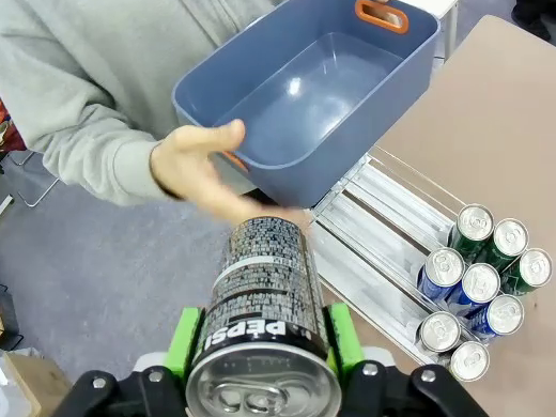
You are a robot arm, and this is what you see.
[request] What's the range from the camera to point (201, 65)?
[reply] The estimated depth of point (201, 65) from the camera is 43.1 cm.
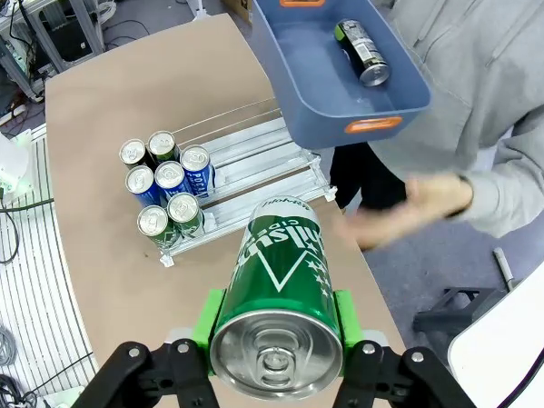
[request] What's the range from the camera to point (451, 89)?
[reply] The estimated depth of point (451, 89) from the camera is 44.6 cm.
